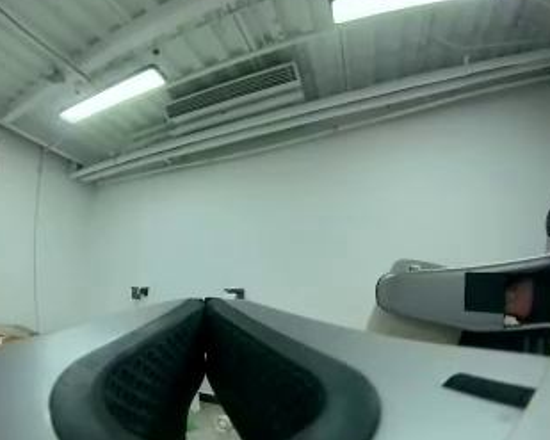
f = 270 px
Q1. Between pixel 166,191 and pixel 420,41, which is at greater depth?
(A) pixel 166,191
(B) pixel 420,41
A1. (A)

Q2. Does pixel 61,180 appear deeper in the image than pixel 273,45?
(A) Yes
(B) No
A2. (A)

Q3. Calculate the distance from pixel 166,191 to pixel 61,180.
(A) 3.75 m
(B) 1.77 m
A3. (B)

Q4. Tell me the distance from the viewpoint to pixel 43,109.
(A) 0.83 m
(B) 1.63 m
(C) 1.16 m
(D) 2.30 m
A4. (D)

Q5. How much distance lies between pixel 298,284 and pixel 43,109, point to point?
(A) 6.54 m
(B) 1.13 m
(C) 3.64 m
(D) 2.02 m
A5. (C)

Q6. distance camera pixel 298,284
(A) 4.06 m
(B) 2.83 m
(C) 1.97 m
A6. (B)

